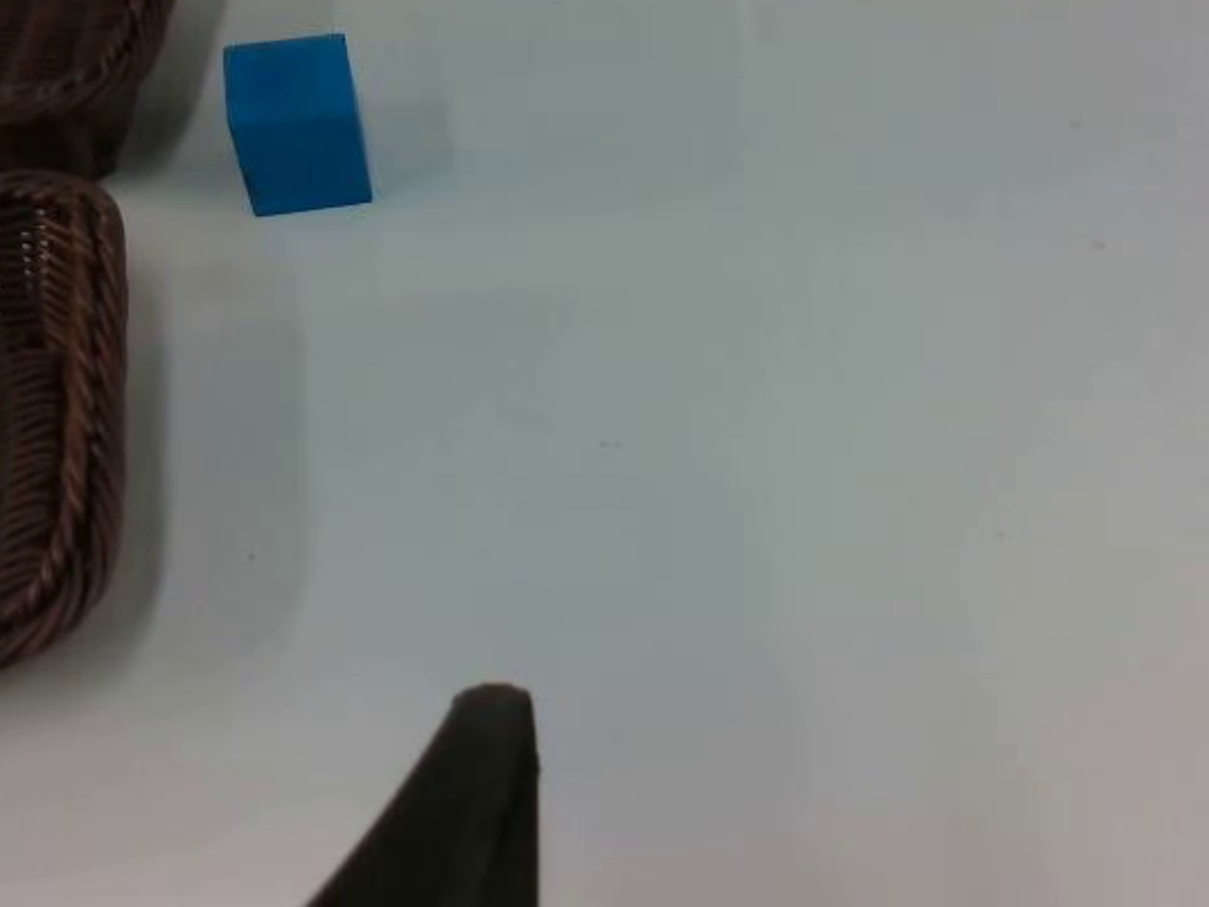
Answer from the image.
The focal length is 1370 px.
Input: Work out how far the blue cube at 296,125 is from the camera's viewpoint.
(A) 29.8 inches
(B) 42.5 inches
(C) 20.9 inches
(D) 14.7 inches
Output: C
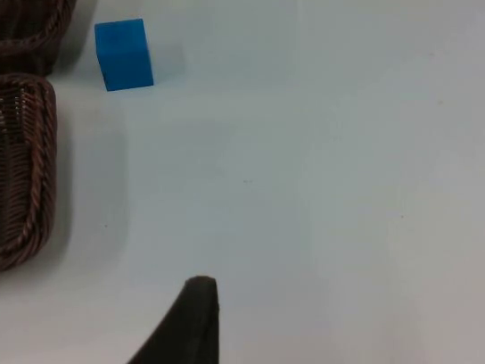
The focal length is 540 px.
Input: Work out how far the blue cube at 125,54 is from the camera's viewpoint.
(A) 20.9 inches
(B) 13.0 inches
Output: A
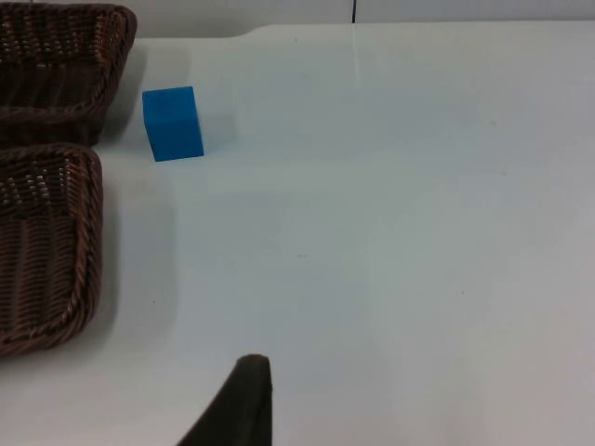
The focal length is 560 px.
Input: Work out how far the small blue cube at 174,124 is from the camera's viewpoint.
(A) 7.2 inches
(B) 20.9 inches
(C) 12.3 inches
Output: B
